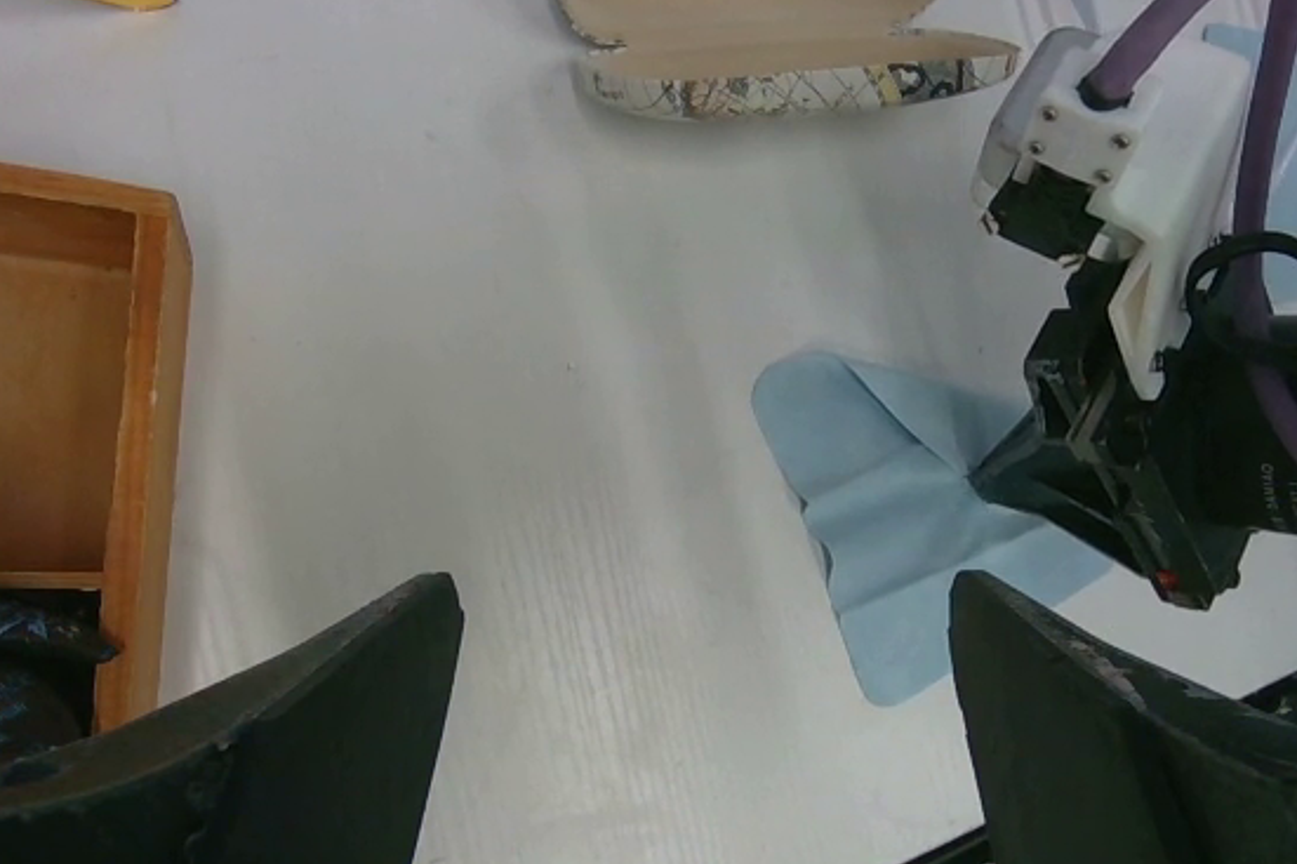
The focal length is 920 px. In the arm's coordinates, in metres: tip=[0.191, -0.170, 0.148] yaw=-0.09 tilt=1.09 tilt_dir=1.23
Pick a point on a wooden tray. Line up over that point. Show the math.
Wooden tray: pixel (69, 269)
Where the gripper would land: (507, 603)
Offset right in the image ≈ -0.116 m
Offset up in the image ≈ 0.084 m
Image right, in the arm's axes = (cos(yaw), sin(yaw)) = (cos(-0.09), sin(-0.09)) = (0.996, -0.090)
Image up, in the arm's axes = (-sin(yaw), cos(yaw)) = (0.090, 0.996)
Move = offset right × image right + offset up × image up = -0.116 × (0.996, -0.090) + 0.084 × (0.090, 0.996) = (-0.108, 0.094) m
Goal = tip + move = (0.191, -0.170) + (-0.108, 0.094) = (0.083, -0.076) m
Length of the move = √((-0.108)² + 0.094²) = 0.143 m
Lined up before moving (within 0.02 m)? 0.143 ≥ 0.02, so no
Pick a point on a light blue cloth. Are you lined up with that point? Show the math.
Light blue cloth: pixel (869, 441)
Where the gripper would land: (507, 603)
Offset right in the image ≈ 0.128 m
Offset up in the image ≈ 0.058 m
Image right, in the arm's axes = (cos(yaw), sin(yaw)) = (cos(-0.09), sin(-0.09)) = (0.996, -0.090)
Image up, in the arm's axes = (-sin(yaw), cos(yaw)) = (0.090, 0.996)
Move = offset right × image right + offset up × image up = 0.128 × (0.996, -0.090) + 0.058 × (0.090, 0.996) = (0.133, 0.046) m
Goal = tip + move = (0.191, -0.170) + (0.133, 0.046) = (0.324, -0.124) m
Length of the move = √(0.133² + 0.046²) = 0.141 m
Lined up (within 0.02 m)? 0.141 ≥ 0.02, so no
